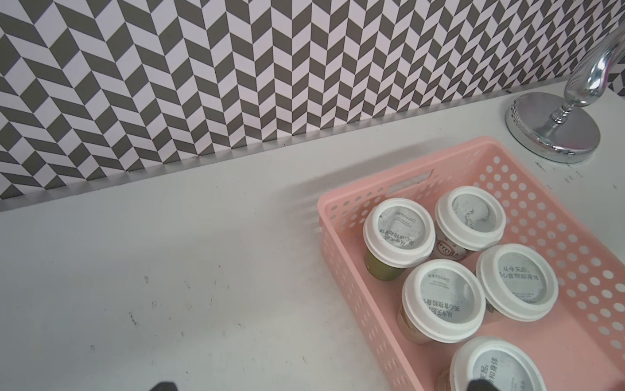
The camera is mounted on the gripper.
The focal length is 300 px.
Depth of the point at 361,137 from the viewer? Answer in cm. Approx. 50.5 cm.
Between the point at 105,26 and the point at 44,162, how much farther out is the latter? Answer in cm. Approx. 7.0 cm.
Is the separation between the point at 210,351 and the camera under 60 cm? Yes.
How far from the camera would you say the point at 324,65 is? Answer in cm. Approx. 43.8 cm.
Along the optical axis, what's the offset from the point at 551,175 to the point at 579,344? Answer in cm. Approx. -16.3 cm.
